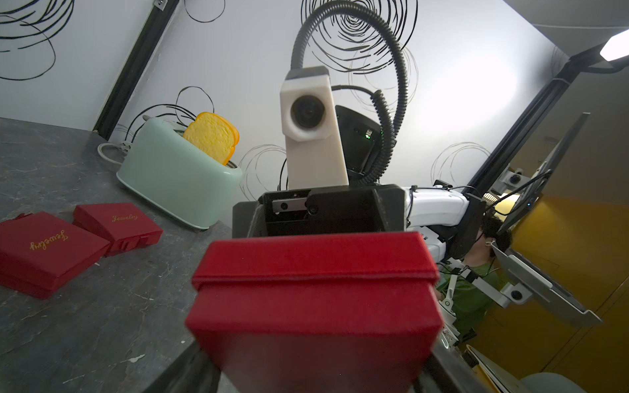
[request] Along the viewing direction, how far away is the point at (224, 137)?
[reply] 51.5 cm
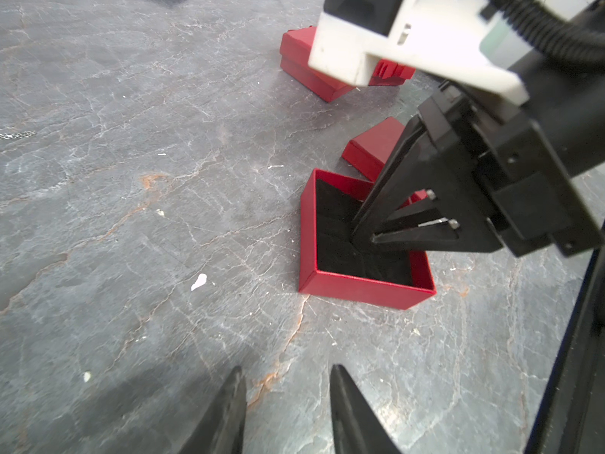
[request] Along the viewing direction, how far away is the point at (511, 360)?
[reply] 19.6 cm
